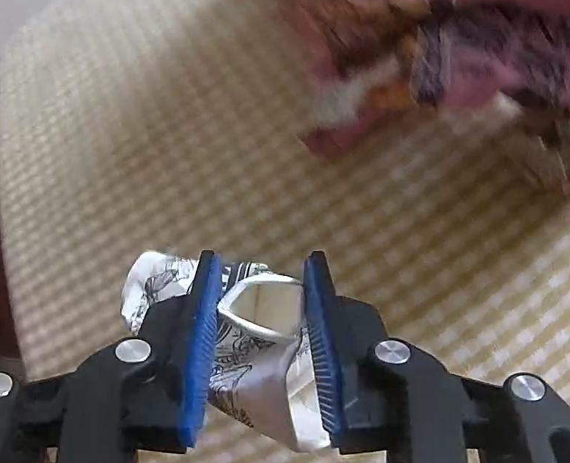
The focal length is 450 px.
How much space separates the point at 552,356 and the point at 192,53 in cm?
25.4

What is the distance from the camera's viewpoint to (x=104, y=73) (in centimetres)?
28.2

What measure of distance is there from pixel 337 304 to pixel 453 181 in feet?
0.386

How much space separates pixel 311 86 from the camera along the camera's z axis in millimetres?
225

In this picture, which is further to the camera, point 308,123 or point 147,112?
point 147,112

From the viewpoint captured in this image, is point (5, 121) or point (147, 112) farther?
point (5, 121)

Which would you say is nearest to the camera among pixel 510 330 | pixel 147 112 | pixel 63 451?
pixel 63 451

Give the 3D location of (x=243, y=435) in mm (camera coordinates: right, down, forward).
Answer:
(-17, 91, 184)

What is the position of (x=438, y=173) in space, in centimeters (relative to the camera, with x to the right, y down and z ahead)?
(6.9, -2.4, 19.3)

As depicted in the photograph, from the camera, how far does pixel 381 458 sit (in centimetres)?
16.5

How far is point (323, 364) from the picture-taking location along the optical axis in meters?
0.087

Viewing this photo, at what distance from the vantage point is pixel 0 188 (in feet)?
0.909

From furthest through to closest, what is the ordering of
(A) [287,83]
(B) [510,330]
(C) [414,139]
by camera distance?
(A) [287,83], (C) [414,139], (B) [510,330]

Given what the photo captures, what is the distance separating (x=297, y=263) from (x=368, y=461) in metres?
0.093

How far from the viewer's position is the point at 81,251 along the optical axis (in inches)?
9.41

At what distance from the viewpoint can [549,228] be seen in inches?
6.70

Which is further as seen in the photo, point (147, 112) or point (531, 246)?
point (147, 112)

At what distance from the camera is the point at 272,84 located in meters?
0.234

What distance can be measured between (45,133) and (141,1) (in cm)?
12.4

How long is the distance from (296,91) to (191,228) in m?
0.090

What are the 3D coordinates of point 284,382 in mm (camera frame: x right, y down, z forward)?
(0, 41, 118)

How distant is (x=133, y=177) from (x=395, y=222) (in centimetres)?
14.5

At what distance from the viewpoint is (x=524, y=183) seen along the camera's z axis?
0.589 ft
